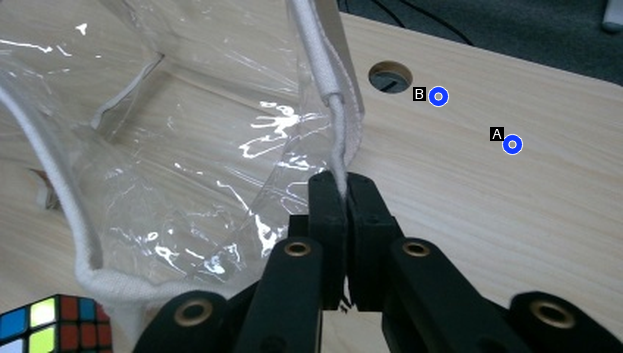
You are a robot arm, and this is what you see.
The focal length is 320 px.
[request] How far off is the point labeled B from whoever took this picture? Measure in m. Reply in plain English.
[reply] That's 0.349 m.
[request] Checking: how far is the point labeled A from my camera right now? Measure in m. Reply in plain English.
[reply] Roughly 0.318 m.
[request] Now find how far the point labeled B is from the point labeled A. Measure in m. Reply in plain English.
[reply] Best guess: 0.089 m.
